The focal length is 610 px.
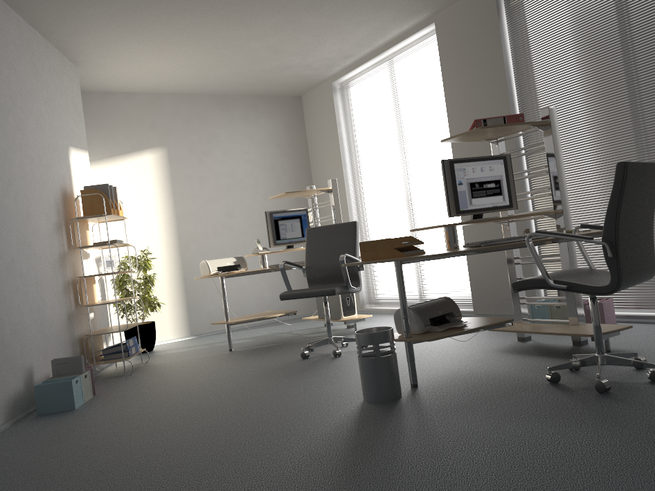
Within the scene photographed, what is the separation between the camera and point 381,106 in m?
7.06

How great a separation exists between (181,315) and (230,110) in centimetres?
267

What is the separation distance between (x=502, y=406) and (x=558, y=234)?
2.80 ft

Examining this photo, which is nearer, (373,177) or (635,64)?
(635,64)

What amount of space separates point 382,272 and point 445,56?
2.64m

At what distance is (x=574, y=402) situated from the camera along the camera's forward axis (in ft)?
9.02

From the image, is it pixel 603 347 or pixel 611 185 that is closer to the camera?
pixel 603 347

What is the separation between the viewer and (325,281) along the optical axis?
5221mm

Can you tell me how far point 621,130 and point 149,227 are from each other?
5.12m

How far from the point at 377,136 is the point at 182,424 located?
4.68 m

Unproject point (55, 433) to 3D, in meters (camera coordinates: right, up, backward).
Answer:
(-1.52, -1.06, -3.48)

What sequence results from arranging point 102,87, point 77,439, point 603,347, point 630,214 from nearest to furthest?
point 630,214, point 603,347, point 77,439, point 102,87

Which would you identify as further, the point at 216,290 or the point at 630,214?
the point at 216,290

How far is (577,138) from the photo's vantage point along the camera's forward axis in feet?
15.9

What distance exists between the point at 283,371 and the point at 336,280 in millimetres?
1038

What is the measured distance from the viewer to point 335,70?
7451 millimetres

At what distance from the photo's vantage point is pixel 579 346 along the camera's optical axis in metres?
3.93

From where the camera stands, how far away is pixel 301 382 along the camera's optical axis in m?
3.97

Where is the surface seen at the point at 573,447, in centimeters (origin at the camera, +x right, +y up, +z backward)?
(89, -73, -222)

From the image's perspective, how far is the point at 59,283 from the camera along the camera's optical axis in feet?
16.4

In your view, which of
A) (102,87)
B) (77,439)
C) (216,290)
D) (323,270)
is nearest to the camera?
(77,439)

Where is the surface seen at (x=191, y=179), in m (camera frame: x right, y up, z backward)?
(-1.67, 0.81, -7.56)

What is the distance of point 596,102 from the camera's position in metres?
4.68
